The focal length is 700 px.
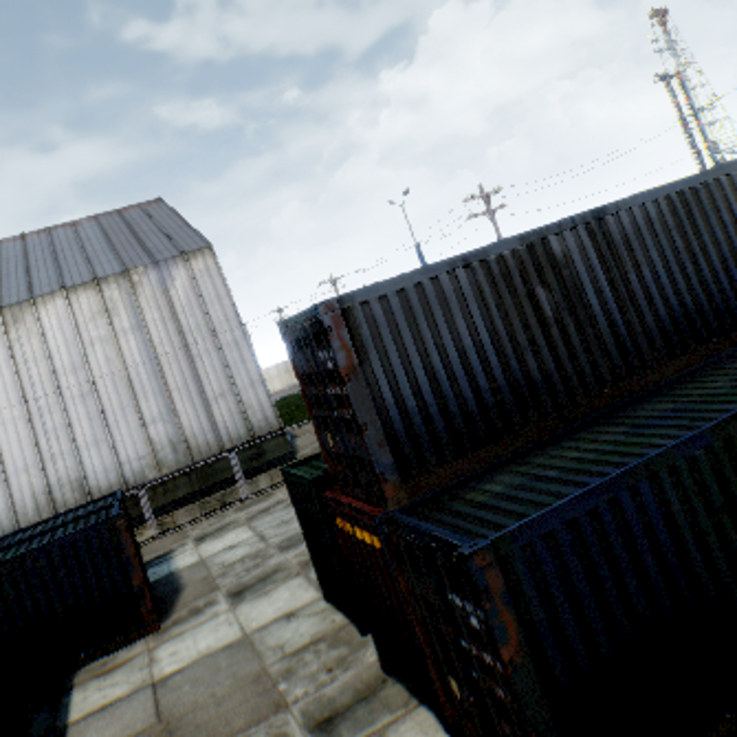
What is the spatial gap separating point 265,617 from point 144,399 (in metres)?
17.2

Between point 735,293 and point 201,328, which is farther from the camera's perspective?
point 201,328

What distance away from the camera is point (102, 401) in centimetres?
3130

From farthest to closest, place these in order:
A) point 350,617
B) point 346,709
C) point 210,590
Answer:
point 210,590 → point 350,617 → point 346,709

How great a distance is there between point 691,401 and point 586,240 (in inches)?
114

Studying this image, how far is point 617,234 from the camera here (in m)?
11.7

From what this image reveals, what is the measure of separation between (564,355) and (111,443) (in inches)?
963

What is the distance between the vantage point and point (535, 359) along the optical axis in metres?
11.1

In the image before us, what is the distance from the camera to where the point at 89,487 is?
30368 mm

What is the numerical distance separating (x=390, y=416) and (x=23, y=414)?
25.2m

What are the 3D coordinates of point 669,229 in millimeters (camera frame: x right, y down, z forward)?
(5148, -2446, 12069)

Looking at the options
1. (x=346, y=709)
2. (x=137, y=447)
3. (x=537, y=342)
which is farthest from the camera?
(x=137, y=447)

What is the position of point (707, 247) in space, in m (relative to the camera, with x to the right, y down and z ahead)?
(5.86, -2.18, 12.32)

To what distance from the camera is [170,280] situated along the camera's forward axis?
110 feet

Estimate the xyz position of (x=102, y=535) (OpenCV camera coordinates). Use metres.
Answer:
(-6.68, 4.00, 18.30)

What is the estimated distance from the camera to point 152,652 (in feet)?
56.9

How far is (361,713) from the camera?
11.7 meters

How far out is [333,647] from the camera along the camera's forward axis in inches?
561

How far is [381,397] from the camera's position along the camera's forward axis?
33.3 feet

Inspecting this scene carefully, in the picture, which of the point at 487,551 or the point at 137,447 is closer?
the point at 487,551

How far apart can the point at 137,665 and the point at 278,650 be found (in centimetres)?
399

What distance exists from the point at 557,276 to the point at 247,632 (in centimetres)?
1047

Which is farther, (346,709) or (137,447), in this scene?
(137,447)
